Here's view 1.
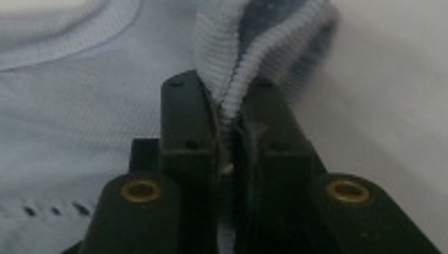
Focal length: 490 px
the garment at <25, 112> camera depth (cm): 12.4
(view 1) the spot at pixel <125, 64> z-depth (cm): 12.8
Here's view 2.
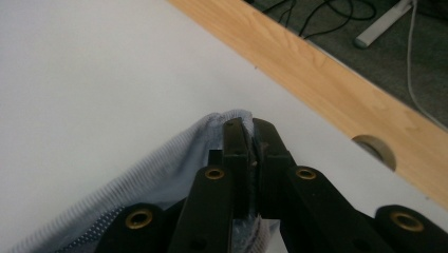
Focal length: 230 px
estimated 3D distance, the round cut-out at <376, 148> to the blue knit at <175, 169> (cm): 21.3
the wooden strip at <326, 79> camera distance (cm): 28.6
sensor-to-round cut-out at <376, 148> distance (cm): 24.6
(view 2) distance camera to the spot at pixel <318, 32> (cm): 121.3
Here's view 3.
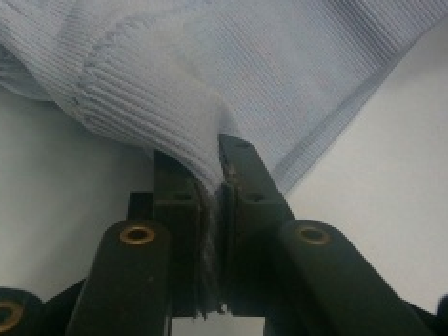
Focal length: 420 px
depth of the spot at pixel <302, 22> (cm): 15.1
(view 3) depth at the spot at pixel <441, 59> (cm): 17.5
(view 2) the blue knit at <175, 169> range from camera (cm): 20.0
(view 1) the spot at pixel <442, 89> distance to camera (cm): 13.4
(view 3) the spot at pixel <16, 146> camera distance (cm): 12.6
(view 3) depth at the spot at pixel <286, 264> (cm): 7.0
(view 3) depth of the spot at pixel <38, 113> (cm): 13.2
